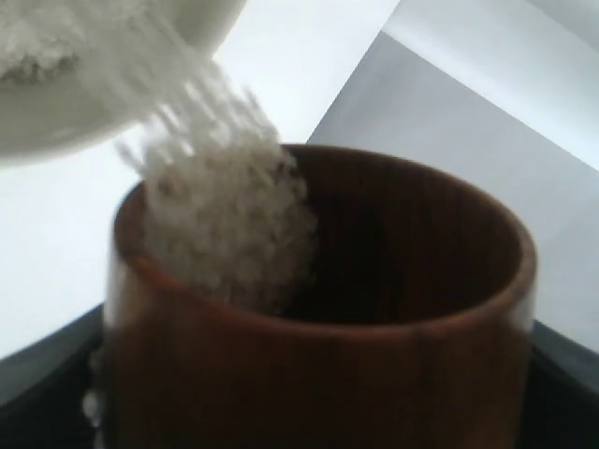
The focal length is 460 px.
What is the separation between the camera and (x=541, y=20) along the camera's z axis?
1.196 feet

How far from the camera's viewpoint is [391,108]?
1.471ft

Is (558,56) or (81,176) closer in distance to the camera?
(81,176)

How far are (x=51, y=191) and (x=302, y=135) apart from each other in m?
0.234

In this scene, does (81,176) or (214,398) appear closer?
(214,398)

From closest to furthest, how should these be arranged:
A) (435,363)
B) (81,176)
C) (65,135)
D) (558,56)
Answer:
(435,363) < (65,135) < (81,176) < (558,56)

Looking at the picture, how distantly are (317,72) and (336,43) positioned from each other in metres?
0.024

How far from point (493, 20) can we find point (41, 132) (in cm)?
36.0

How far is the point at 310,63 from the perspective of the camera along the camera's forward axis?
12.91 inches

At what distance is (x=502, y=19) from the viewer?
0.372 m

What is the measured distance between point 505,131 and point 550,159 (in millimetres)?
43

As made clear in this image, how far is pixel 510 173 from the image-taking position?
0.407 metres

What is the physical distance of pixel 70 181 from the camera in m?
0.216

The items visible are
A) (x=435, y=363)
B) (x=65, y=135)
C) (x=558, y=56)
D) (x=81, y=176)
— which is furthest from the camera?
(x=558, y=56)

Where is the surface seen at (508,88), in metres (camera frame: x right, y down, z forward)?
(0.171, -0.096, 0.379)

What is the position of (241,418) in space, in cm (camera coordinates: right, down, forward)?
(-0.7, 2.8, 6.1)

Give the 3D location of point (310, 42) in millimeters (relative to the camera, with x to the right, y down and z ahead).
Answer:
(8, -108, 307)

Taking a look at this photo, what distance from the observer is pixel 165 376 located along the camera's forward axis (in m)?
0.066

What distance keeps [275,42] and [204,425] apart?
0.809ft

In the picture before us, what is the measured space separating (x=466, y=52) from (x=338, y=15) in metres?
0.131

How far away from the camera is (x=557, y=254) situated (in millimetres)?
394

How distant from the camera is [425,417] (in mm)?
63

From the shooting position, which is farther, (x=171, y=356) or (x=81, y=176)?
(x=81, y=176)
